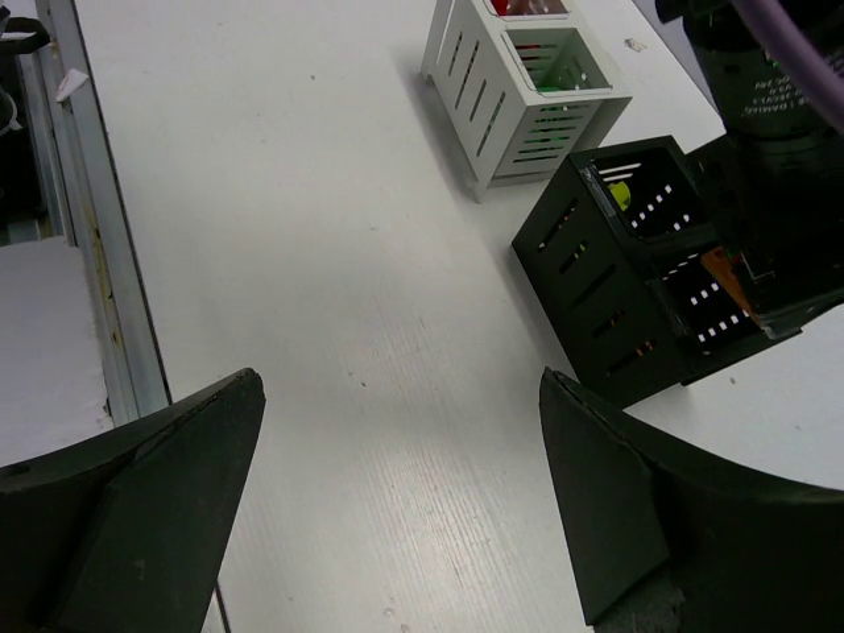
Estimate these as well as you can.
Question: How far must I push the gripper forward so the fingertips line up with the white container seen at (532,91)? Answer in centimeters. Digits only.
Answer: 32.9

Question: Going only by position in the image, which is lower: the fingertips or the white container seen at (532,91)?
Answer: the fingertips

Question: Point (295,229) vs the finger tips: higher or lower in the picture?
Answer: higher

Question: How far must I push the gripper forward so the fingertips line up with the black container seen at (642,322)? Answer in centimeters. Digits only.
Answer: 15.3

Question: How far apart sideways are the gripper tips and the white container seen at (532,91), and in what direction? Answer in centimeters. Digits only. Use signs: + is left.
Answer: -9.3

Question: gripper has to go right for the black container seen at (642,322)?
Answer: yep

